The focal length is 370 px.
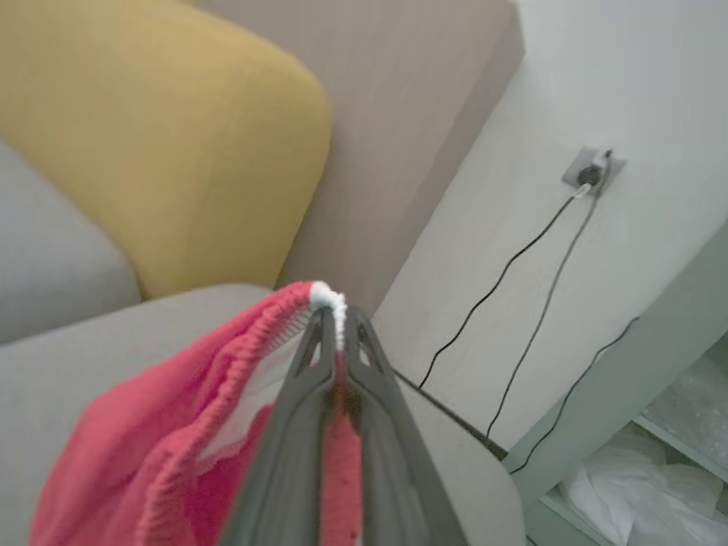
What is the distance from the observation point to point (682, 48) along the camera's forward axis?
699mm

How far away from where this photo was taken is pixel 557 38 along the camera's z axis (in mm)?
774

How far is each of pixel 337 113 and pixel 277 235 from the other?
262 millimetres

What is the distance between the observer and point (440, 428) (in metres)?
0.476

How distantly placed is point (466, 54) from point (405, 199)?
251mm

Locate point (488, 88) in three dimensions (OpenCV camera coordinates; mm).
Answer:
(235, -348, 725)

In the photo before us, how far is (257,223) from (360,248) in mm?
221

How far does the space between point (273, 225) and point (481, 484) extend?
20.86 inches

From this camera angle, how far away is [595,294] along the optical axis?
2.729ft

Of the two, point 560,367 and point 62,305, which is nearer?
point 62,305

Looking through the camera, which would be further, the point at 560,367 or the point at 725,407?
the point at 560,367

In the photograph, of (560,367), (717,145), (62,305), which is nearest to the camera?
(62,305)

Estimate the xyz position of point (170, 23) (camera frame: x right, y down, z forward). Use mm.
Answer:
(-276, -358, 513)

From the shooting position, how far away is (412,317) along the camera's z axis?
100.8cm

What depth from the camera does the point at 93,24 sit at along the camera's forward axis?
1.744ft

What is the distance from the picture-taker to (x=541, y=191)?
0.838 meters

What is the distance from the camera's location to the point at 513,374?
3.063 feet

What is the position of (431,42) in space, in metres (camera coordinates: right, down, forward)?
(0.113, -0.384, 0.634)

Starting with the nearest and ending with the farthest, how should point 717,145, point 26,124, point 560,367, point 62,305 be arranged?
point 62,305
point 26,124
point 717,145
point 560,367

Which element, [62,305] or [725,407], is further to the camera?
[725,407]

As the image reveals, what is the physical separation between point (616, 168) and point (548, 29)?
0.314 m

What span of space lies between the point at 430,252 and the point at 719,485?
725 millimetres

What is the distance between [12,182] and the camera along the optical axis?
0.531 m
